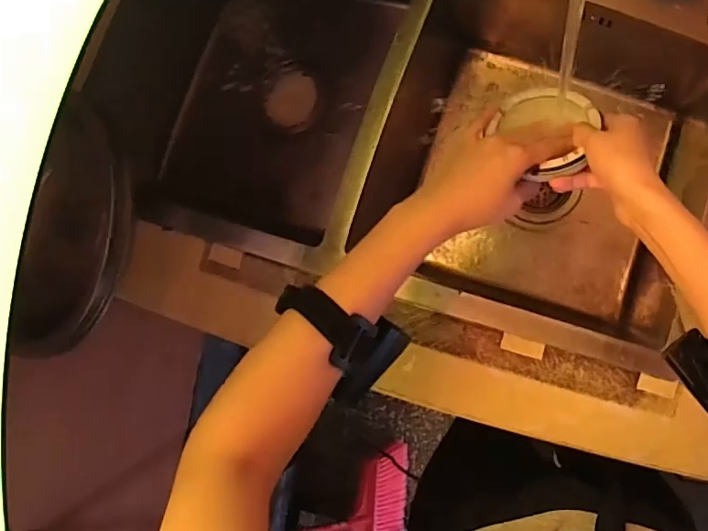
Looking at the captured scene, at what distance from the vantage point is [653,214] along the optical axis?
13.08 inches

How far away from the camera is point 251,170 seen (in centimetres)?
78.1

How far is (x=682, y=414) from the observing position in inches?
17.47

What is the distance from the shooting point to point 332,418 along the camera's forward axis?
1486 mm

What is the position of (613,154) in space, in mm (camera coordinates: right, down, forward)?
(175, -80, 356)

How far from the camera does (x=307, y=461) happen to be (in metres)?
1.518

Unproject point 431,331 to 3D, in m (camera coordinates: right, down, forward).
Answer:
(0.072, 0.061, 0.517)

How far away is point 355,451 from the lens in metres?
1.481

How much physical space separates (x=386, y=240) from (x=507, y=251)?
0.359 m

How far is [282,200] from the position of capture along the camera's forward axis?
74.5 centimetres

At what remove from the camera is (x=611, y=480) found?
41.5cm

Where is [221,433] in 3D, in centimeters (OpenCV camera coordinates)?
(-8.1, 9.3, 31.2)

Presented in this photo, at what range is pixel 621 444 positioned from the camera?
459 millimetres
